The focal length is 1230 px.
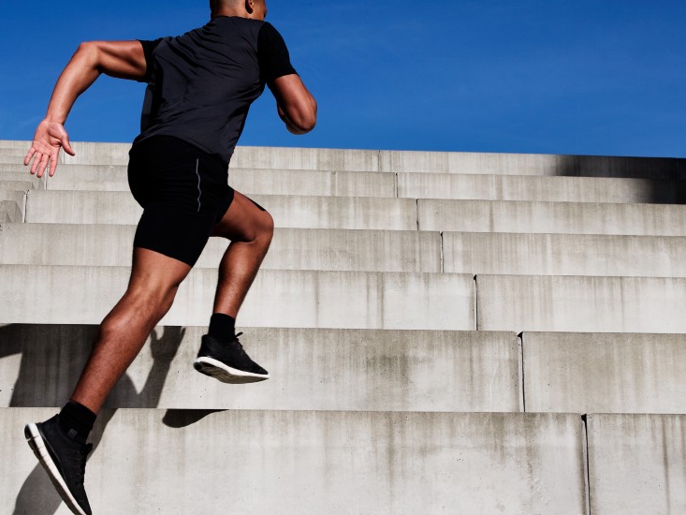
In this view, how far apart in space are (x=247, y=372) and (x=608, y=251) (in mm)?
3385

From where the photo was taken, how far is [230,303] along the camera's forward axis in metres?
3.88

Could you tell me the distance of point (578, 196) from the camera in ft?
27.6

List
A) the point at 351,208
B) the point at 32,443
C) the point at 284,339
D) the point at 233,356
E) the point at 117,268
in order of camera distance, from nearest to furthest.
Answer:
the point at 32,443
the point at 233,356
the point at 284,339
the point at 117,268
the point at 351,208

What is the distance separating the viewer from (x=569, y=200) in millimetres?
8335

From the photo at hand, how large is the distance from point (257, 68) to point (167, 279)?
2.44ft

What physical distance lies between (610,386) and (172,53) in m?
2.08

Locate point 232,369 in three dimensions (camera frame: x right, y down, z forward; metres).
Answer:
(-0.33, 0.34, 3.73)

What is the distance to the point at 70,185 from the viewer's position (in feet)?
27.3

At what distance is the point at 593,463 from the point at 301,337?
47.6 inches

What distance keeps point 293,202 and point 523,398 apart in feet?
10.3

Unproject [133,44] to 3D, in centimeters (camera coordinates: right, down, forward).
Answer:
(-65, -65, 379)

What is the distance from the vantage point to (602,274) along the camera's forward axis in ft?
21.7

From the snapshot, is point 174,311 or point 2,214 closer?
point 174,311

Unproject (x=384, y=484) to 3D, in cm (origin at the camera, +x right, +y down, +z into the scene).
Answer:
(13, 72, 390)

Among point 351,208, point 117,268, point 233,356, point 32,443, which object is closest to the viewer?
point 32,443

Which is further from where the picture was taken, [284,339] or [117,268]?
[117,268]

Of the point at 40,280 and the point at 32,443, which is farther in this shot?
the point at 40,280

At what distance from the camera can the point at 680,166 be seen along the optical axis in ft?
30.1

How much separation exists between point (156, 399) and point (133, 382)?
0.10m

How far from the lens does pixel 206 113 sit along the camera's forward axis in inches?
143

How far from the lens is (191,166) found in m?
3.55

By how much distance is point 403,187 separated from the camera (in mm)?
8568
